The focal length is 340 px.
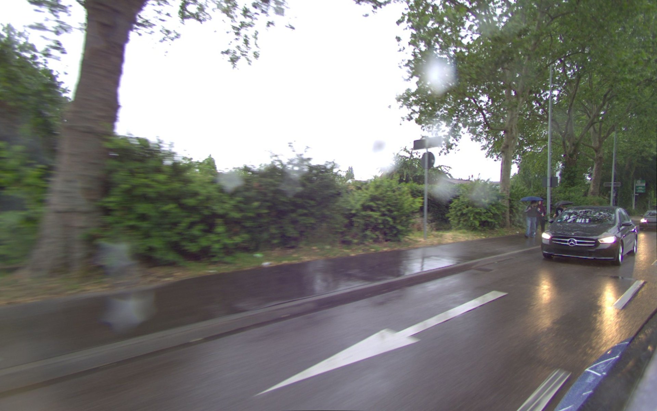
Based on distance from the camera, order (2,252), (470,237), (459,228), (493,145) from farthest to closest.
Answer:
(493,145)
(459,228)
(470,237)
(2,252)

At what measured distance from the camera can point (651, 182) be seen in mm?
52678

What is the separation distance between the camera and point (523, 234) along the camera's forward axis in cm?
1575

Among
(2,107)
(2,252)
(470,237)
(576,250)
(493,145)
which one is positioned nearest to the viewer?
(2,252)

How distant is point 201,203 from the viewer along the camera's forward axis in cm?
632

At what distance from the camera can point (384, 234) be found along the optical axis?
10523mm

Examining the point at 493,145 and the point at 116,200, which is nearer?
the point at 116,200

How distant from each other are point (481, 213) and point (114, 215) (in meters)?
13.8

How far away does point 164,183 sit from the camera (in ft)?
19.2

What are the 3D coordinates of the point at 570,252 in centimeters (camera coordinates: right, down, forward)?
(663, 132, 913)

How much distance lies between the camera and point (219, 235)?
658 centimetres

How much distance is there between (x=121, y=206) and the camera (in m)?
5.52

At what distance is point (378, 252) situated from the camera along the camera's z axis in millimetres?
9246

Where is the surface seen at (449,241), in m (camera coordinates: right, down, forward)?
(4.38, 1.34, 11.84)

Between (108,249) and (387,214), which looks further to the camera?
(387,214)

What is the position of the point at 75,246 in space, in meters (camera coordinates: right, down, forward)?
(-3.80, 0.66, 5.21)

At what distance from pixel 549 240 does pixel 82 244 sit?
11.1 m

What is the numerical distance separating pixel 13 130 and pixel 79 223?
5.78 meters

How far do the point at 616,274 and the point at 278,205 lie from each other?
24.8 feet

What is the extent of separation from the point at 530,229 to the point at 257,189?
1241 cm

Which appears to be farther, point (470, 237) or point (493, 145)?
point (493, 145)

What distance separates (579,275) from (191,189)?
9780 millimetres

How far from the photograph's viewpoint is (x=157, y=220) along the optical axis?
572 centimetres
